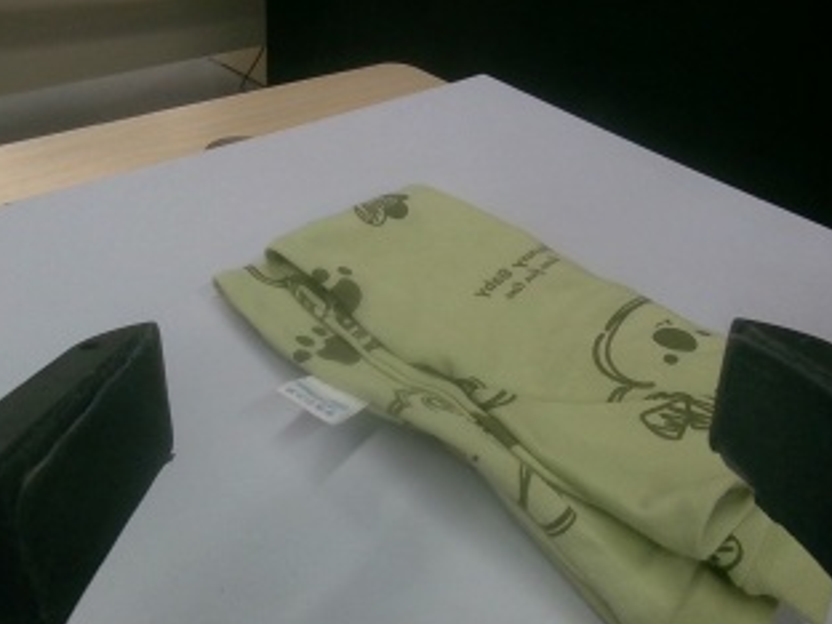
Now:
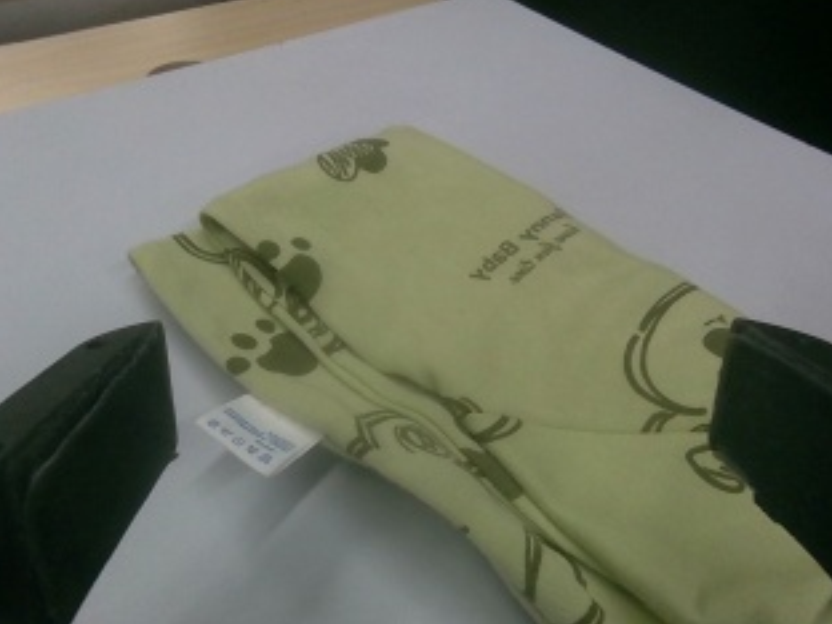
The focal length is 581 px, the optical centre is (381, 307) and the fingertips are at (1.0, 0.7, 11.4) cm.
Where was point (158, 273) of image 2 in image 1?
[237, 293]
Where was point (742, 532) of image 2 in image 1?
[676, 463]
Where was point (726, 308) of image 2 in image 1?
[671, 314]
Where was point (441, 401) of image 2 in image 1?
[455, 382]
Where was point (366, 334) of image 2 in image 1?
[396, 336]
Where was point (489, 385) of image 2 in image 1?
[492, 370]
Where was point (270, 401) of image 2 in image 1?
[328, 380]
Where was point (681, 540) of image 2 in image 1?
[633, 469]
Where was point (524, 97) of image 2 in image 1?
[517, 162]
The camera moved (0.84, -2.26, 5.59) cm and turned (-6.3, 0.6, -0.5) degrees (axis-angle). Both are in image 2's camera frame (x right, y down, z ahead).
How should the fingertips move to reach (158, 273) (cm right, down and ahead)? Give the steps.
Same point in image 1: (237, 293)
Lens distortion: small
Corrected for the turn = (237, 293) rotated by (6.3, -0.6, 0.5) degrees = (230, 227)
Shift in x = 230 - 158 = 72 px
Pixels from centre = 230 - 381 = -151 px
Depth = (focal length * move right - pixels from centre * move ahead) / shift = (581 * 0.84 - (-151) * 5.59) / 72 = (488.04 - (-844.09)) / 72 = 1332.13 / 72 = 18.5 cm
Right of the camera = (x - centre x) * depth / focal length = (158 - 381) * 18.5 / 581 = -7.1 cm
Down from the camera = (y - centre y) * depth / focal length = (273 - 307) * 18.5 / 581 = -1.1 cm
From the fingertips = (right, down, depth) - fingertips = (-7.1, -1.1, 18.5) - (1.0, 0.7, 11.4) = (-8.1, -1.8, 7.1) cm
Between the fingers? no
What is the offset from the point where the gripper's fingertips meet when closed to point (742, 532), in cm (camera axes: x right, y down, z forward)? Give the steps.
Same point in image 1: (676, 463)
Lens distortion: small
Corrected for the turn = (676, 463) rotated by (6.3, -0.6, 0.5) degrees = (661, 398)
Shift in y = 398 - 532 = -134 px
Pixels from centre = 398 - 307 = 91 px
Depth = (focal length * move down - pixels from centre * move ahead) / shift = (581 * (-2.26) - 91 * 5.59) / (-134) = (-1313.06 - 508.69) / (-134) = -1821.75 / (-134) = 13.6 cm
Right of the camera ≈ 8.6 cm
Down from the camera ≈ 5.3 cm
From the fingertips = (right, down, depth) - fingertips = (8.6, 5.3, 13.6) - (1.0, 0.7, 11.4) = (7.6, 4.6, 2.2) cm
Between the fingers? no
